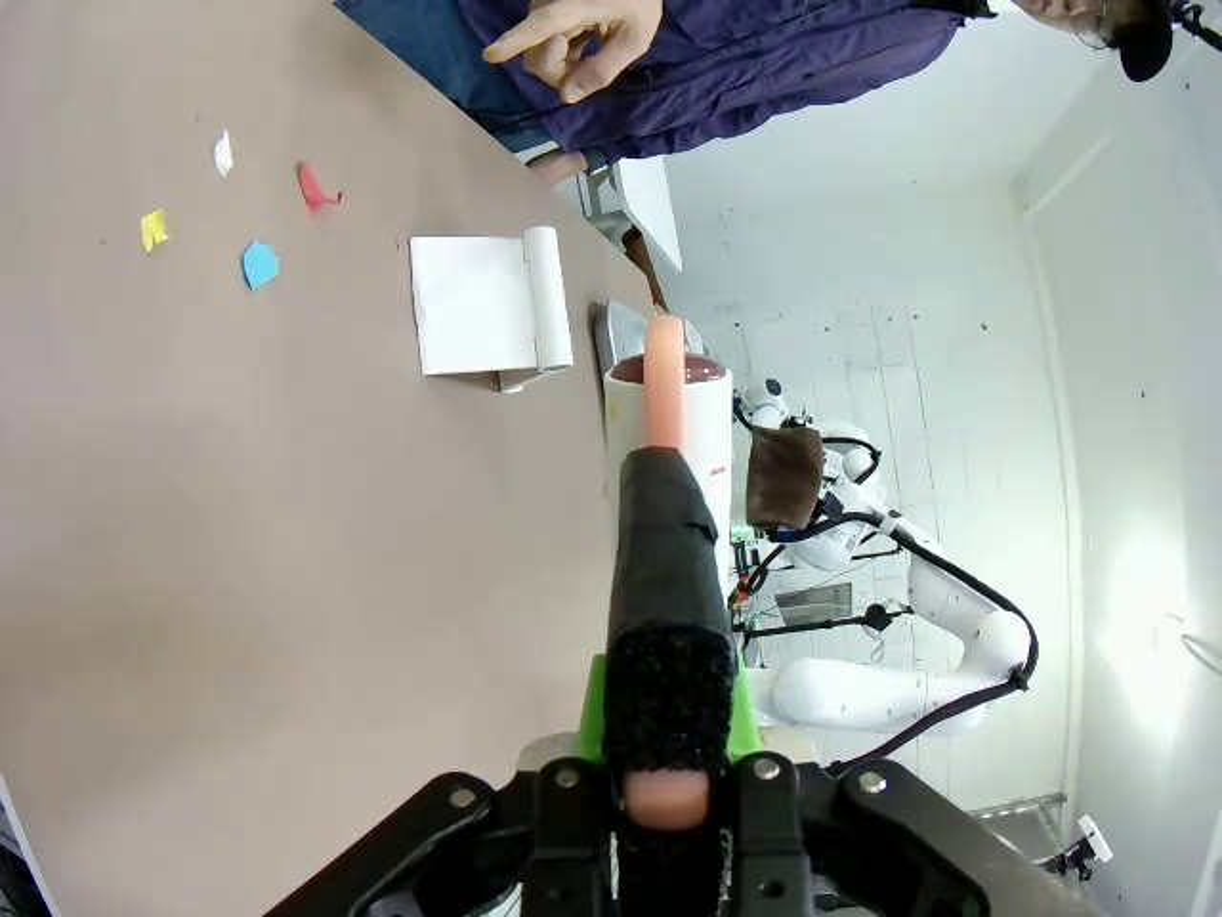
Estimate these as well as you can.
Report the depth value at the brown cloth. A rough figure will do. Say it as you would aloud. -> One thousand fifty-three millimetres
Estimate the brown cloth's real width, not how big it looks in the image. A rough figure will do. Say it as you would aloud. -> One hundred eleven millimetres
